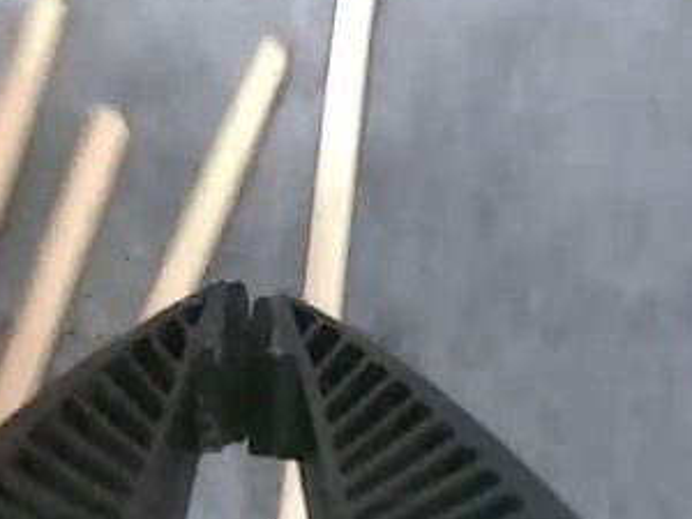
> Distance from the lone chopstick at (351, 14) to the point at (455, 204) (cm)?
distance from the point at (455, 204) to the lone chopstick at (351, 14) is roughly 3.5 centimeters
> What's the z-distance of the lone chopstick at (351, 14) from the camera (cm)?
The lone chopstick at (351, 14) appears at a camera distance of 16.5 centimeters.
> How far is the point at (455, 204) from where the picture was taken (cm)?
The z-distance from the camera to the point at (455, 204) is 16.4 centimeters.
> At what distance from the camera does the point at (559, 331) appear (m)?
The point at (559, 331) sits 0.162 meters from the camera.
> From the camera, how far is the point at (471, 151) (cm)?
The z-distance from the camera to the point at (471, 151) is 16.4 centimeters.
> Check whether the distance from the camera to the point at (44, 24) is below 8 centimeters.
no
